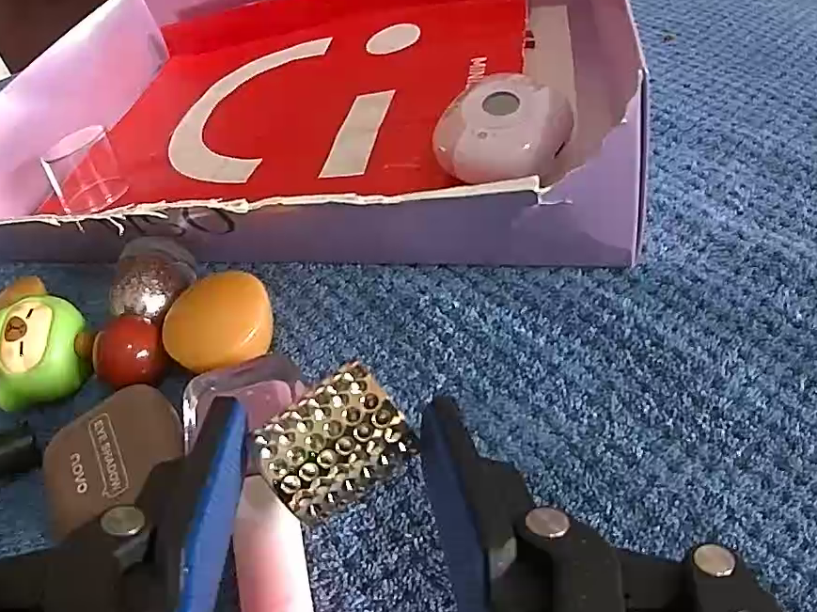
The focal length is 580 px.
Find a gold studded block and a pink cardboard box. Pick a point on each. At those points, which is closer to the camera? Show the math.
Gold studded block: pixel (342, 440), depth ≈ 11.6 cm
Pink cardboard box: pixel (577, 215), depth ≈ 14.5 cm
Depths: 11.6 < 14.5
Closer: gold studded block
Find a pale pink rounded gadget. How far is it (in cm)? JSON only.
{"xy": [505, 126], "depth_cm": 18.3}
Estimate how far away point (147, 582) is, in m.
0.068
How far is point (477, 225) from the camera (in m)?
0.158
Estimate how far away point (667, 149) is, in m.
0.185
